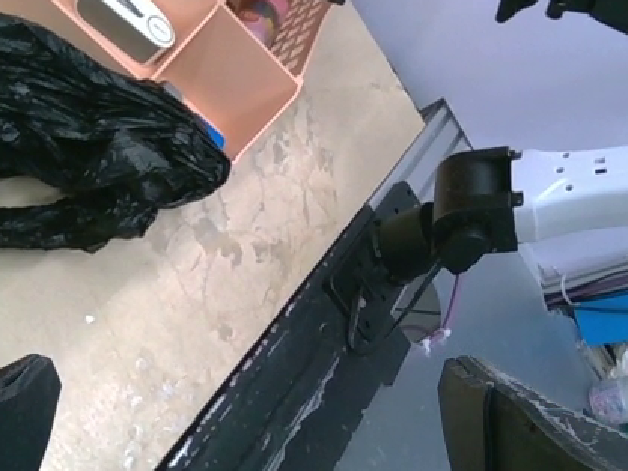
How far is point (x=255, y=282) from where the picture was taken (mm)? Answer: 508 mm
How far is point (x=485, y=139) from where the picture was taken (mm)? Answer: 860 mm
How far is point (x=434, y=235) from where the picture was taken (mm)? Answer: 561 mm
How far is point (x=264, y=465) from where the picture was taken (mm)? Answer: 450 mm
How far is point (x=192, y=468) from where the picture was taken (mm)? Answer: 407 mm
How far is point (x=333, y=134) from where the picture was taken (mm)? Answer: 653 mm
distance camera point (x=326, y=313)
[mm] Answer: 550 mm
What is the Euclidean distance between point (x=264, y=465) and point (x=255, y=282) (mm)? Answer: 139 mm
